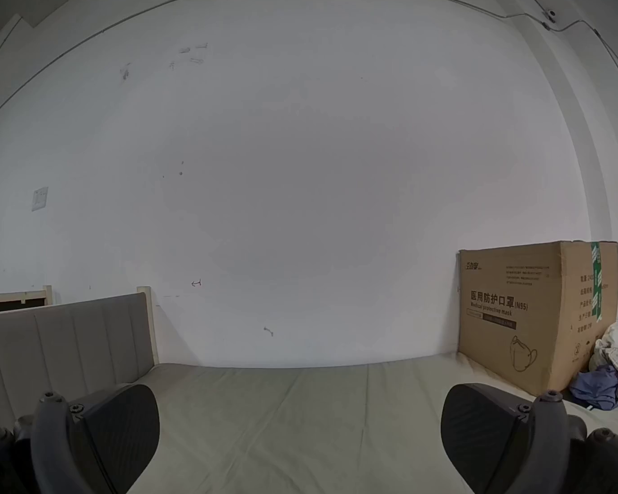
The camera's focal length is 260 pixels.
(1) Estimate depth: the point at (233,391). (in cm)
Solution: 80.6 cm
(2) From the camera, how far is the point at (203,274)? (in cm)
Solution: 110.6 cm
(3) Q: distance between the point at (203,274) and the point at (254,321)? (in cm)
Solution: 32.3 cm
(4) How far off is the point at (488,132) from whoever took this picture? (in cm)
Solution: 117.1 cm
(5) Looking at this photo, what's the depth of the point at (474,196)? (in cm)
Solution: 114.4 cm
